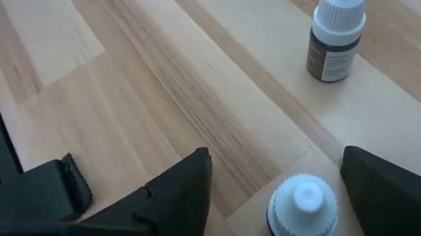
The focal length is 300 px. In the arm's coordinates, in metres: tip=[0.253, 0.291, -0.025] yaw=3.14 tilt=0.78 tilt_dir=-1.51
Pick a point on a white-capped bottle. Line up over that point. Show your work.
White-capped bottle: at (302, 211)
Where the gripper would land: (278, 162)
Error right in the picture ~ 0.003 m
Error up in the picture ~ -0.021 m
Picture right, in the arm's axes = (cos(yaw), sin(yaw)) = (cos(3.14), sin(3.14)) = (-1.000, 0.002)
Picture up, in the arm's axes = (-sin(yaw), cos(yaw)) = (-0.002, -1.000)
Move = error right * picture right + error up * picture up = 0.003 * (-1.000, 0.002) + (-0.021) * (-0.002, -1.000) = (-0.003, 0.021) m
Goal = tip + move = (0.253, 0.291) + (-0.003, 0.021) = (0.250, 0.312) m
Distance to move = sqrt((-0.003)**2 + 0.021**2) = 0.021 m
Lined up to begin with (within 0.02 m)? 0.021 >= 0.02, so no
